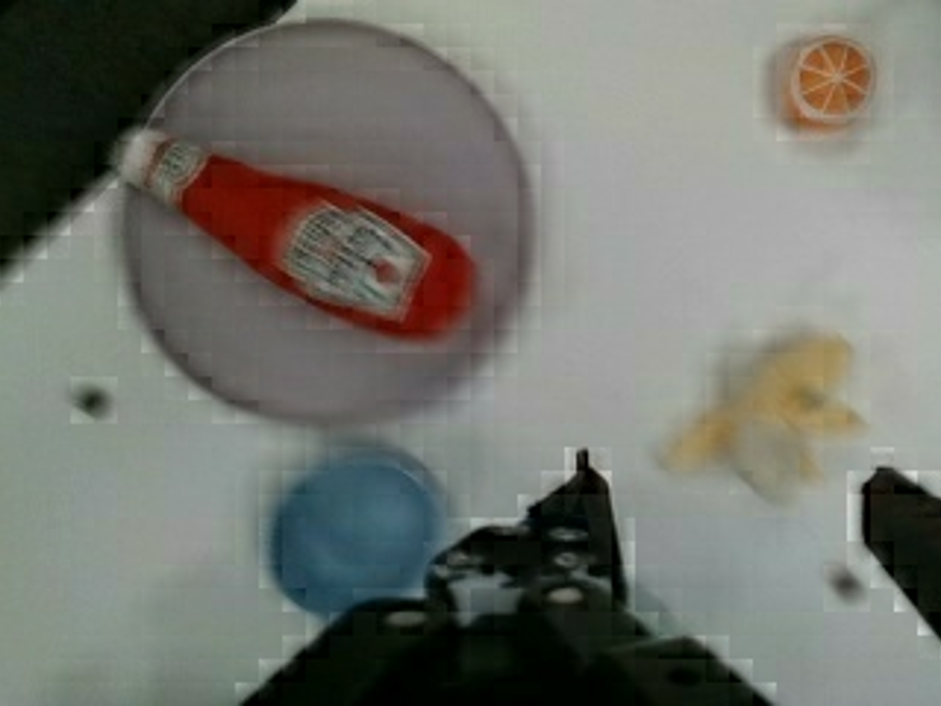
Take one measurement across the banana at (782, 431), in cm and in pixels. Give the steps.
True span ≈ 7.6 cm
Edge pixels: (742, 388), (822, 474)
Span in pixels = √((822 - 742)² + (474 - 388)²) = 117 px
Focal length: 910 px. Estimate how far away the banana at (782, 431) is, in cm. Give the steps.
Distance = focal length × true span / span in pixels = 910 × 7.6 / 117 = 59.1 cm
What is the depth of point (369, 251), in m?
0.533
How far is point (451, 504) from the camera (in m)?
0.580
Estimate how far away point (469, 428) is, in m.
0.581
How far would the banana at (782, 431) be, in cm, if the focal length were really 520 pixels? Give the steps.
Distance = focal length × true span / span in pixels = 520 × 7.6 / 117 = 33.8 cm
